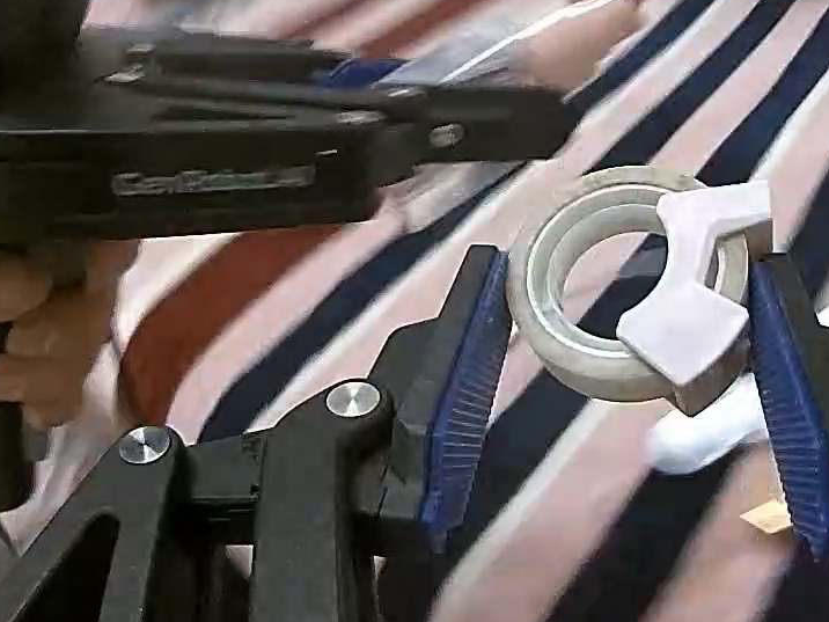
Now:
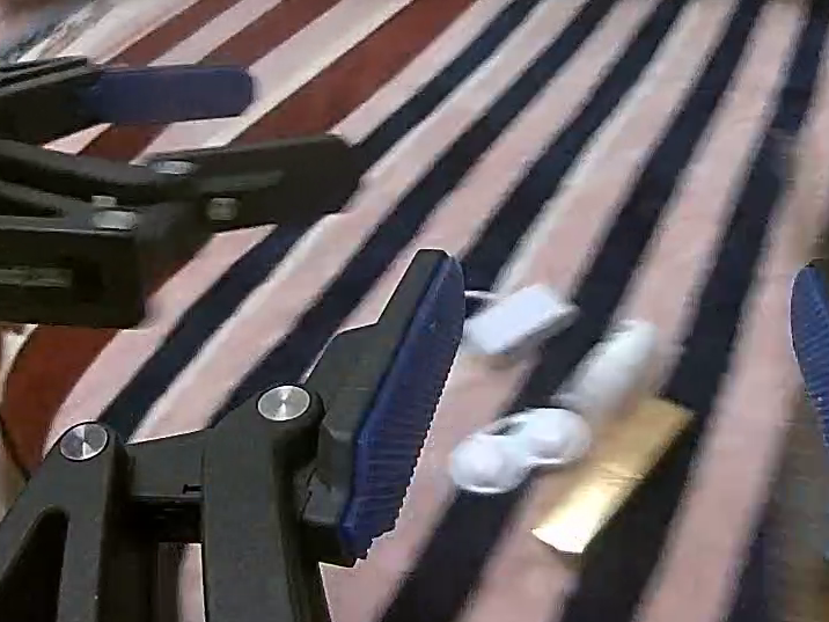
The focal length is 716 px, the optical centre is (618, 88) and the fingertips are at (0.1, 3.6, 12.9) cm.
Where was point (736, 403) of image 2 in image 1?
out of view
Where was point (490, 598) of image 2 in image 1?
[687, 586]
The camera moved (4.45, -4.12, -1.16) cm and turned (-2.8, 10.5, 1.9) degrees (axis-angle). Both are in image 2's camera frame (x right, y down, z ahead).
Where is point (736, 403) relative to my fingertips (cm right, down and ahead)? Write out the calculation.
Same point in image 1: out of view, so can't triangulate
Depth by eye: about 31.9 cm
Right of the camera: about 5.7 cm
Down from the camera: about 15.2 cm
Offset = (right, down, depth) - fingertips = (5.7, 15.2, 31.9) - (0.1, 3.6, 12.9) = (5.6, 11.6, 19.0) cm
Between the fingers? no
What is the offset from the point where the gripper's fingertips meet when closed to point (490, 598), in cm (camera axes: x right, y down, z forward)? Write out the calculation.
Same point in image 1: (687, 586)
Lens distortion: too large to triangulate
Depth by eye: about 23.8 cm
Right of the camera: about -5.3 cm
Down from the camera: about 21.2 cm
Offset = (right, down, depth) - fingertips = (-5.3, 21.2, 23.8) - (0.1, 3.6, 12.9) = (-5.4, 17.6, 10.9) cm
Between the fingers? no
